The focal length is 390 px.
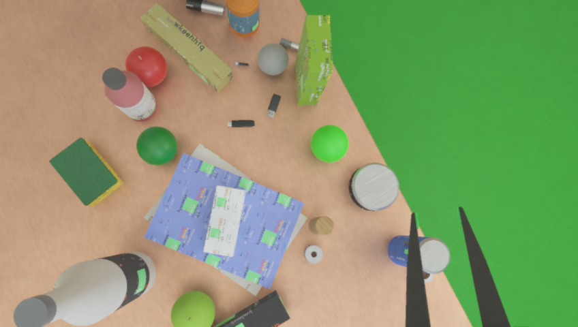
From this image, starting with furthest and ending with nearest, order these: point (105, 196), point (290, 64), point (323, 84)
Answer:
1. point (290, 64)
2. point (105, 196)
3. point (323, 84)

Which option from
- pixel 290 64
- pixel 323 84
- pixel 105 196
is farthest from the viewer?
pixel 290 64

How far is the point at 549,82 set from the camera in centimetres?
157.0

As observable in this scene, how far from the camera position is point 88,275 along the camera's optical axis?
1.484ft

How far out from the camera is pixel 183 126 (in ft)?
2.303

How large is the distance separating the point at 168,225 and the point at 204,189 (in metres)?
0.085

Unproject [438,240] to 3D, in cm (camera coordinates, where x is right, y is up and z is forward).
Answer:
(22.1, -11.3, 57.2)

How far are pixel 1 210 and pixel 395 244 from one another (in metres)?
0.672

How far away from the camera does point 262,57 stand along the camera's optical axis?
2.243ft

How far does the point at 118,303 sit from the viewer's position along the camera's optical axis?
493 mm

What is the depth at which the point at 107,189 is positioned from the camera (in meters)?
0.644

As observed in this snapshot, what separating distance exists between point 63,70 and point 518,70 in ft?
5.278

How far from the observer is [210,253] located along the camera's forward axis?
0.645m

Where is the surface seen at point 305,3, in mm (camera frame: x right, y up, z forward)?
(64, 637, 1539)

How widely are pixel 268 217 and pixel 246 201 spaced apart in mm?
47

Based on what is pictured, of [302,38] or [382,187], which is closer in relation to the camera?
[302,38]

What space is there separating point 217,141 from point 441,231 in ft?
3.456

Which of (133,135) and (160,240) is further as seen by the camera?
(133,135)

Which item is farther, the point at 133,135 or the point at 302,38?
the point at 133,135

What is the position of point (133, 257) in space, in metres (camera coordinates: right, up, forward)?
(-0.241, -0.145, 0.598)

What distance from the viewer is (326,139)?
2.140ft

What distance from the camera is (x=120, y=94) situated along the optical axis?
1.914 ft

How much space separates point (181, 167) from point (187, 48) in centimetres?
21.3
